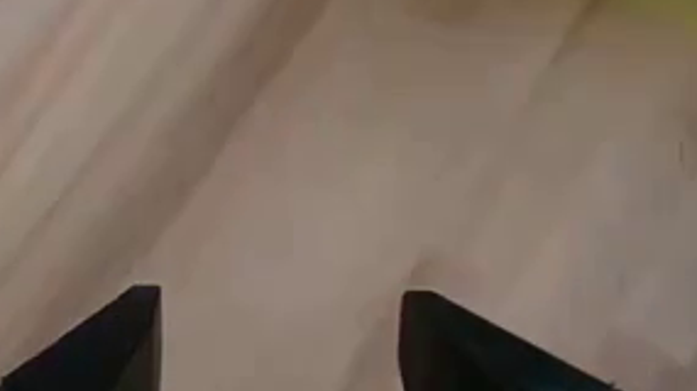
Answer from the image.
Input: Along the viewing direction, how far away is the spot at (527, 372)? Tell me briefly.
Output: The spot at (527, 372) appears at a camera distance of 8.4 cm.
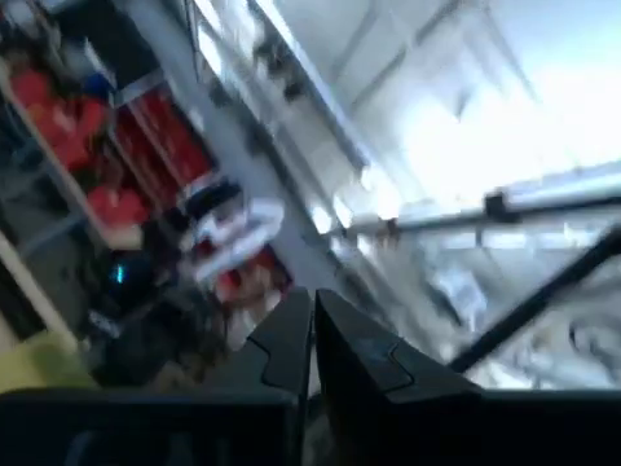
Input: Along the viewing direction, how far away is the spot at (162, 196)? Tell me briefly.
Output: The spot at (162, 196) appears at a camera distance of 411.8 cm.
